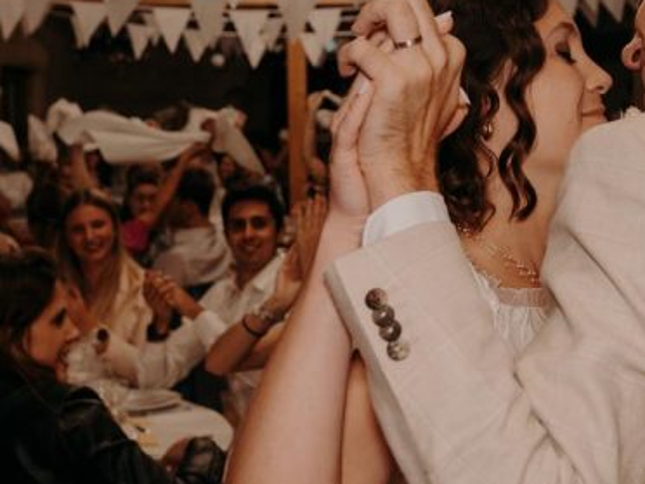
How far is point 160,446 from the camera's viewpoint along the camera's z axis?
3806mm

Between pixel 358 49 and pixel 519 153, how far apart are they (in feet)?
1.46

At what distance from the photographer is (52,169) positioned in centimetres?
922

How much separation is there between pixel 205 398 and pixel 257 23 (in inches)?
276

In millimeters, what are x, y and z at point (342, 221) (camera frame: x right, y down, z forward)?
(17, -16, 1142)

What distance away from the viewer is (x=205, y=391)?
4943 millimetres

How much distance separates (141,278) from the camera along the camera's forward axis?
4.95 metres

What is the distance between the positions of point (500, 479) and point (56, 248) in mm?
4236

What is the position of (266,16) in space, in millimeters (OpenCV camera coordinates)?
(-486, -1988, 12685)

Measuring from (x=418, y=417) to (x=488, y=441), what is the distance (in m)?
0.05

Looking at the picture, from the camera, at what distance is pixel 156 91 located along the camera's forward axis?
18.2 m

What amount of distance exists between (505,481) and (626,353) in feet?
0.39

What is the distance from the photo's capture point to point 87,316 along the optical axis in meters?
4.74

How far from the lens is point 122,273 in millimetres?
4964

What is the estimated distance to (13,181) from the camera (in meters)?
10.5

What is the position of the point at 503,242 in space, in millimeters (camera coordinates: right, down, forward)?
(201, 0, 1556)

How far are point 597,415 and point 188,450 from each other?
216 cm

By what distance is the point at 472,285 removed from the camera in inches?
39.9
